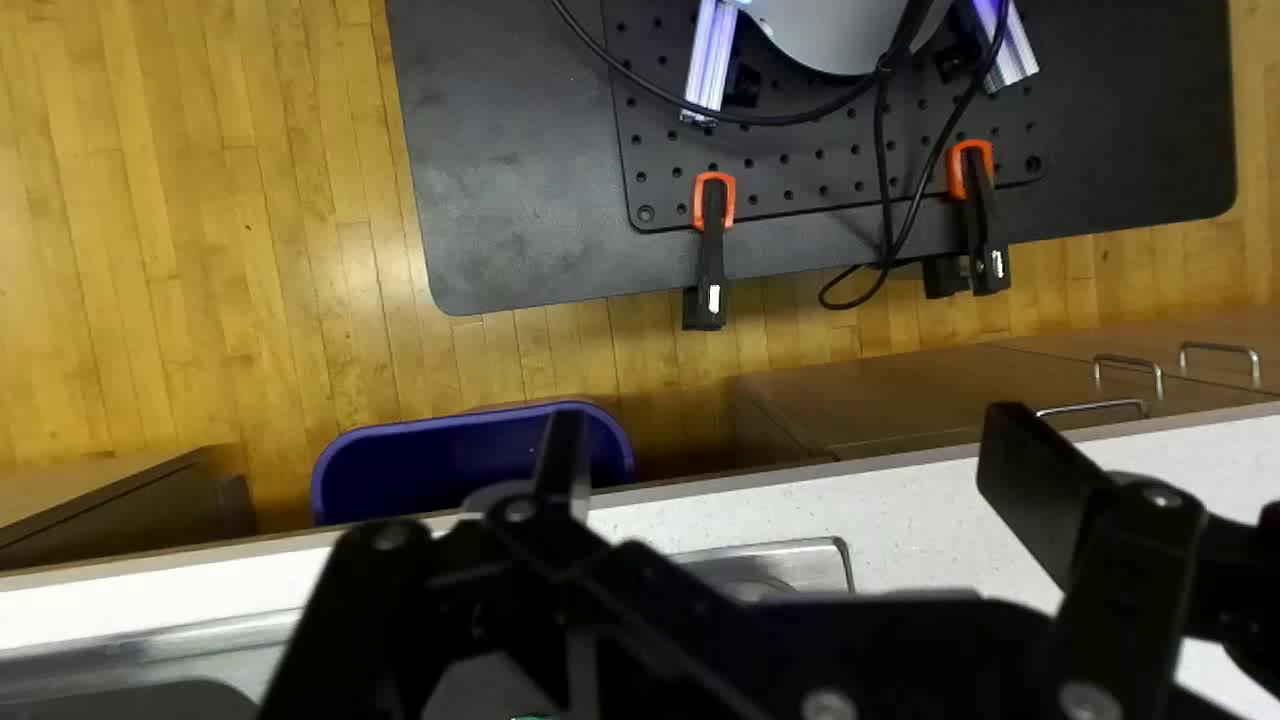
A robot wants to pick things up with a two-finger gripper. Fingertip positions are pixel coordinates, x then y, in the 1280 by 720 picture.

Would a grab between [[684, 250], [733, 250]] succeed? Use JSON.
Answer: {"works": true}

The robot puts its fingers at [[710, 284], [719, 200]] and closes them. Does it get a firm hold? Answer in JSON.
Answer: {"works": false, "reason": "too_narrow"}

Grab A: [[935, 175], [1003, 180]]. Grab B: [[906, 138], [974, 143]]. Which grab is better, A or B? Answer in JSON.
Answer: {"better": "A", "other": "finger_hits_object"}

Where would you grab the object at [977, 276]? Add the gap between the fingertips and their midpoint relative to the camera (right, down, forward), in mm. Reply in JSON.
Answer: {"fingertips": [[931, 222], [1017, 230]], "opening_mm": 64, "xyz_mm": [237, -90, 527]}

